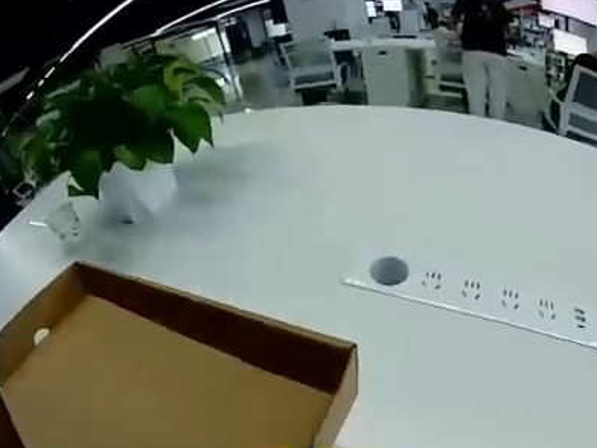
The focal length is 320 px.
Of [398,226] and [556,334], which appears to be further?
[398,226]

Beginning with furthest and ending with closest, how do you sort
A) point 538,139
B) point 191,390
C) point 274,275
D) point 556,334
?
point 538,139 > point 274,275 > point 556,334 > point 191,390

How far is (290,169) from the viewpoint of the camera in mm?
567

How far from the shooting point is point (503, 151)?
516 millimetres

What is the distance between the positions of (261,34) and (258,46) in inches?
9.38

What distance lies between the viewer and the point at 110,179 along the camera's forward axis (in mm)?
475

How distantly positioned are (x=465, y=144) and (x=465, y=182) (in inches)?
6.37

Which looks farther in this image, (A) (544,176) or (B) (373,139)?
(B) (373,139)

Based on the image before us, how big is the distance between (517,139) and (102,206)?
0.94 metres

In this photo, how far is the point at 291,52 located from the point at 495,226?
3050mm

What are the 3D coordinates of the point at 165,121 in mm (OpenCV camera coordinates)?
(-203, -169, 458)

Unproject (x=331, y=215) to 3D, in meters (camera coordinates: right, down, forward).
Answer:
(0.043, -0.011, 0.427)

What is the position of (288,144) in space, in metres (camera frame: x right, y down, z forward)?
(-0.021, -0.172, 0.677)

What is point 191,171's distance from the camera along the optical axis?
2.239 feet

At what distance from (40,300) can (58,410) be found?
12.0 cm

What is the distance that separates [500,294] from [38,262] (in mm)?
849

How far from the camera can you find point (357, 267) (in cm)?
33.8

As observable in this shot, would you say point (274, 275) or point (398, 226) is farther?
point (398, 226)

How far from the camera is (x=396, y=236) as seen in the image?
366 mm

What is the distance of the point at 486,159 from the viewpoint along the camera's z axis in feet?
1.63

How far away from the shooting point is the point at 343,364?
13.9cm

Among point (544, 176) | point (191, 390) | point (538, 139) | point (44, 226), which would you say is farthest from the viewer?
point (44, 226)

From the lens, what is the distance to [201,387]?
164 mm
